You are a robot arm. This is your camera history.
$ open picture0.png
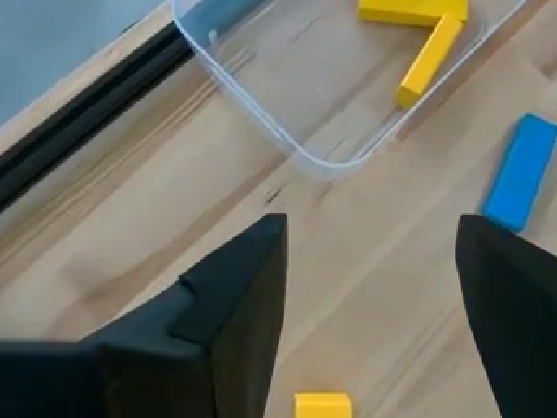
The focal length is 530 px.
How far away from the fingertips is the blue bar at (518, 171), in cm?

25

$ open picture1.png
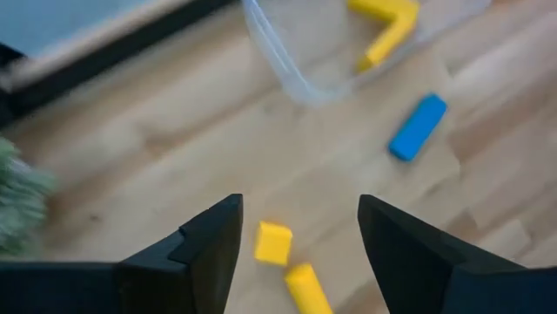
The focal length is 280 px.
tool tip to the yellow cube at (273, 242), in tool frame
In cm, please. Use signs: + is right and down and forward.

[-2, 11, 12]

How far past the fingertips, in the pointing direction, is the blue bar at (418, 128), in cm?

20

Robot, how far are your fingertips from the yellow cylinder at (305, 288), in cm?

19

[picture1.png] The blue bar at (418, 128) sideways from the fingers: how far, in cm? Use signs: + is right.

14

